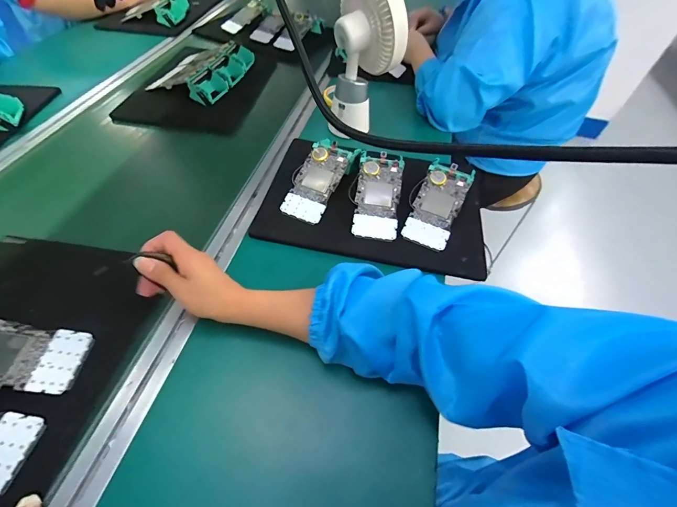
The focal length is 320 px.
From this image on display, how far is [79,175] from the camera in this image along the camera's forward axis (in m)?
0.562

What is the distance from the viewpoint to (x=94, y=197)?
1.836ft

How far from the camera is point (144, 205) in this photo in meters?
0.586

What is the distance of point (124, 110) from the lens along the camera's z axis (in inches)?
26.85

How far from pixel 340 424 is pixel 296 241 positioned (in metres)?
0.247

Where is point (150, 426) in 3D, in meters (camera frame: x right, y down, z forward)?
(-0.193, 0.178, 0.334)

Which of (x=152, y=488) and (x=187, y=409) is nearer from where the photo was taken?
(x=152, y=488)

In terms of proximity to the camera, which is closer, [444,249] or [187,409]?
[187,409]

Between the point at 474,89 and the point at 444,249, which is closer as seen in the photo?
the point at 444,249

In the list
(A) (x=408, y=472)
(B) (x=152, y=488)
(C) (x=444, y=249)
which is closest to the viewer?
(B) (x=152, y=488)

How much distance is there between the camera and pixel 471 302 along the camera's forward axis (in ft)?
0.985

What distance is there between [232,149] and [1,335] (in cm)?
44.3

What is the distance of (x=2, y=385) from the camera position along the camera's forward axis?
324 millimetres

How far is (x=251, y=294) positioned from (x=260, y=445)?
169 mm

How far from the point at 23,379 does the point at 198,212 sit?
0.354 meters

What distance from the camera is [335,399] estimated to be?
38.6cm

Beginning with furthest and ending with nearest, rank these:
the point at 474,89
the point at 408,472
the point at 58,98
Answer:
the point at 58,98 → the point at 474,89 → the point at 408,472

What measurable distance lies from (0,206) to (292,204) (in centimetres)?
45.4

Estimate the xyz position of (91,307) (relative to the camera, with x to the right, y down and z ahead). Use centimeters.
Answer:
(-29.8, 6.5, 39.2)

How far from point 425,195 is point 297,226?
20.6cm

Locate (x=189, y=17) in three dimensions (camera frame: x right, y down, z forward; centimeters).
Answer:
(-45.2, -72.0, 98.9)

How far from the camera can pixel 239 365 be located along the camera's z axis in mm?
385

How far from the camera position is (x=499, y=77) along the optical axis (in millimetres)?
646
